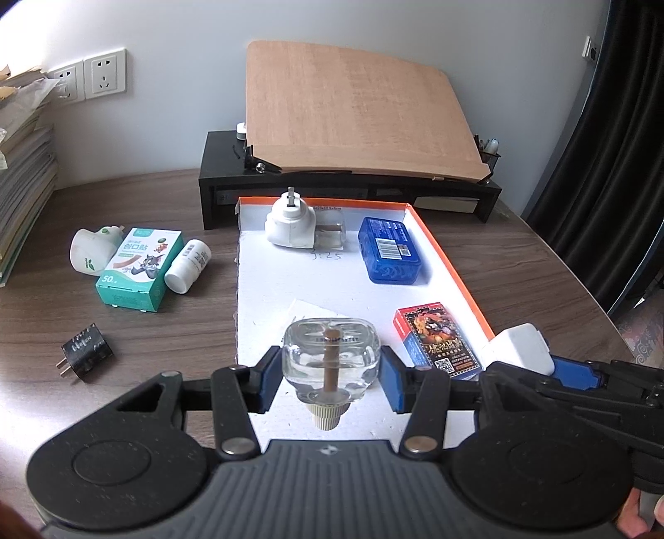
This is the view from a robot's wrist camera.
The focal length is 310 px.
viewer distance to the card box at (436, 340) (centimeters) = 27.9
the white diffuser at (89, 249) depth estimate (centimeters) = 26.0
the black plug adapter at (85, 353) or the white tray at (291, 290) in front = black plug adapter
the blue tin at (389, 250) behind the green plaster box at (139, 270) (depth) (centimeters) = 7.7
farther from camera (the white pill bottle at (189, 265) vs the spot at (321, 404)) = white pill bottle at (189, 265)
depth at the spot at (579, 264) (centimeters) = 68.4
the spot at (487, 170) depth (from camera) (centimeters) = 44.3
the spot at (438, 211)/the spot at (275, 60) farther from lens = spot at (438, 211)
